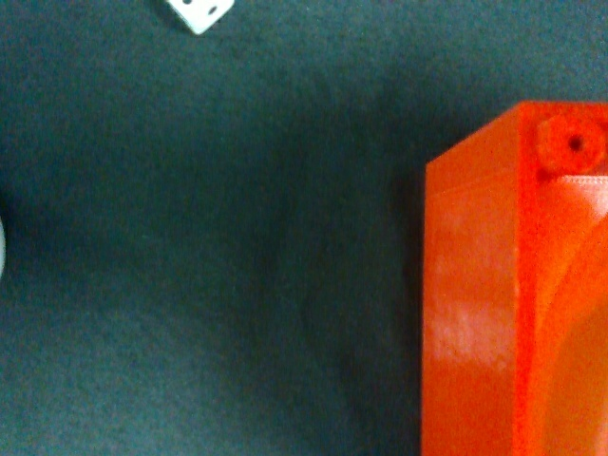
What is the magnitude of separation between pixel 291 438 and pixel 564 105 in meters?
0.125

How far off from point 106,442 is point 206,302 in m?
0.051

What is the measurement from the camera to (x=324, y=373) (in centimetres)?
17.3

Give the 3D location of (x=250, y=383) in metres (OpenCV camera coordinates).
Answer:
(-0.016, 0.046, 0.174)

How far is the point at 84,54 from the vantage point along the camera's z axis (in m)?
0.175

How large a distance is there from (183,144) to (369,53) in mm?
62

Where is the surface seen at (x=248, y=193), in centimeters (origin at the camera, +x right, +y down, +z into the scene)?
(-1.7, -1.1, 17.4)

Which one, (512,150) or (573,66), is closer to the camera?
(512,150)

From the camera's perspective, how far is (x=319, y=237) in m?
0.173

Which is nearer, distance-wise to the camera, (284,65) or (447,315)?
(447,315)

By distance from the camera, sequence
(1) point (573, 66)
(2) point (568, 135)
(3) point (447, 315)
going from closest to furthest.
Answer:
(2) point (568, 135) → (3) point (447, 315) → (1) point (573, 66)

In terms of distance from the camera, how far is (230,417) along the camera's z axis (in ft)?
0.569

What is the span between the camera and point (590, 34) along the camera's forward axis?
0.565 ft

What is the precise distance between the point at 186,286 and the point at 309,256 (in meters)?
0.038

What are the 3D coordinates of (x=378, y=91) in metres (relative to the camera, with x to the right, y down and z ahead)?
(0.022, -0.041, 0.173)

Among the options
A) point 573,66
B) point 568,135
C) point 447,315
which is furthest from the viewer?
point 573,66

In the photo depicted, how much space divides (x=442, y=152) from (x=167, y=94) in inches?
3.31

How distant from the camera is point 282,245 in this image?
6.83 inches

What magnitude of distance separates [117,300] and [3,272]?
0.035 meters

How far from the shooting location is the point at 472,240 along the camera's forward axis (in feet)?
0.387

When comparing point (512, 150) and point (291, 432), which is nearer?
point (512, 150)

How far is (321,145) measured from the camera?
174 mm

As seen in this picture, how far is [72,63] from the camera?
175mm
